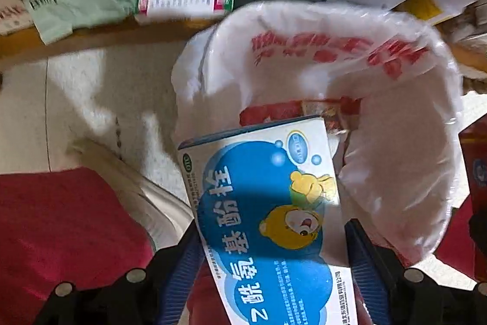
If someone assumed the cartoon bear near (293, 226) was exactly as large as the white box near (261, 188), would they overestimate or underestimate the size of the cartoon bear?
overestimate
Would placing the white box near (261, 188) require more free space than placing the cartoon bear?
yes
